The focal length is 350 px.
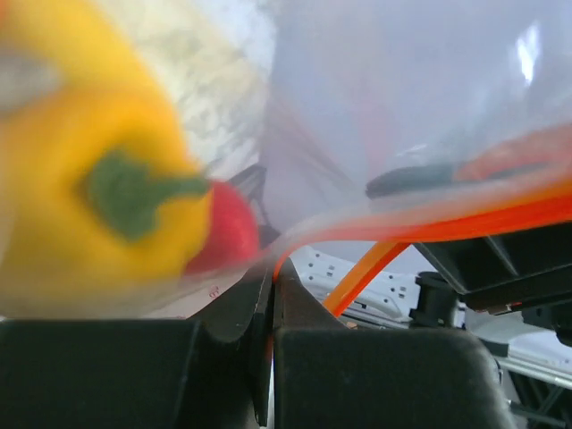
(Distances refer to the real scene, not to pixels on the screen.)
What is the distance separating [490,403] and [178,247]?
0.146 meters

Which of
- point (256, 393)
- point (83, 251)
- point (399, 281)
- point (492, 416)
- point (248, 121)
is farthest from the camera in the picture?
point (248, 121)

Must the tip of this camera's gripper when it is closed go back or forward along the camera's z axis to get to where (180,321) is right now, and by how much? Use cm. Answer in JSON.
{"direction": "back", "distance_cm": 11.3}

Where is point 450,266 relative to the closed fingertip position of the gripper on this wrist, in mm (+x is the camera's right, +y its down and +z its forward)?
(79, 3, 7)

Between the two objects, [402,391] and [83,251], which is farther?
[83,251]

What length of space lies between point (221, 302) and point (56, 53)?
0.520 feet

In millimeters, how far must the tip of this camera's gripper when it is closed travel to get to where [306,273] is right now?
360

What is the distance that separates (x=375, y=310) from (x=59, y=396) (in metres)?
0.506

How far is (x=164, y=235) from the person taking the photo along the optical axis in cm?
15.7

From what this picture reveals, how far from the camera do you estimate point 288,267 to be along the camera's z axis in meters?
0.122

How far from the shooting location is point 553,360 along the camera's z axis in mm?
630

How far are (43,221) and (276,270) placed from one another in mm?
95

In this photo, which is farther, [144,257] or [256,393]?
[144,257]

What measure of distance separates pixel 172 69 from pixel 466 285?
13.78 inches

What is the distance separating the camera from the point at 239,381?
0.185 ft

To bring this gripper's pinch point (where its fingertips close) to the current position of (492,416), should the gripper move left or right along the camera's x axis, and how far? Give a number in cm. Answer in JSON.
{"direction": "right", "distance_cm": 2.4}

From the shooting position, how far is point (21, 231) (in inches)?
5.27

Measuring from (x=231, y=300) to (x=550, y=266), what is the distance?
5.28 inches

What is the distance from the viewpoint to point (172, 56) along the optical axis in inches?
14.33

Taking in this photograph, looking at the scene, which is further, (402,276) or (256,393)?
(402,276)

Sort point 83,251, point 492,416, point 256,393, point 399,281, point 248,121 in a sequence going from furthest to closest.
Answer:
point 248,121 > point 399,281 > point 83,251 > point 256,393 > point 492,416

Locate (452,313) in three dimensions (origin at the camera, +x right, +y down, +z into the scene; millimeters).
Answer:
(227, 131, 481)

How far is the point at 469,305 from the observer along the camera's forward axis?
6.41 inches

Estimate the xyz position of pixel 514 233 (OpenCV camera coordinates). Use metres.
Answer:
(0.096, 0.006, 0.147)

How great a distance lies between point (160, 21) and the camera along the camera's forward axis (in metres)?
0.330

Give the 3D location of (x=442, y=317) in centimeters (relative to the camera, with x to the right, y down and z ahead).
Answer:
(21.3, 13.7, 48.1)

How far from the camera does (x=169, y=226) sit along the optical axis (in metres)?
0.159
